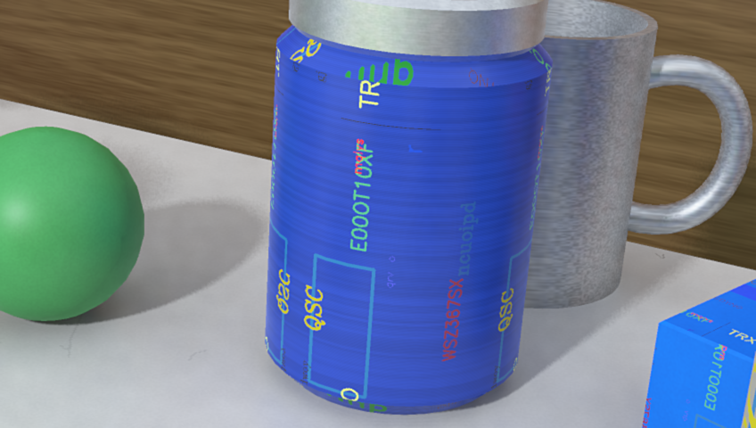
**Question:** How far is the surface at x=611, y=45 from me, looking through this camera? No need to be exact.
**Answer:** The depth is 39 cm.

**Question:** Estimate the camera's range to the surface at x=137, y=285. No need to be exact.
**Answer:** Looks like 41 cm.

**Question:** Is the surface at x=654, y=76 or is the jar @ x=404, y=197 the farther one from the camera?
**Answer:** The surface at x=654, y=76 is further.

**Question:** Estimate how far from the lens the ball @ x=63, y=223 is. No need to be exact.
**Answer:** It's 35 cm away.

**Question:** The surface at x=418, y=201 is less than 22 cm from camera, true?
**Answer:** No.

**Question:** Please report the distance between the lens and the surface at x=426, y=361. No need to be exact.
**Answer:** Depth: 34 cm.

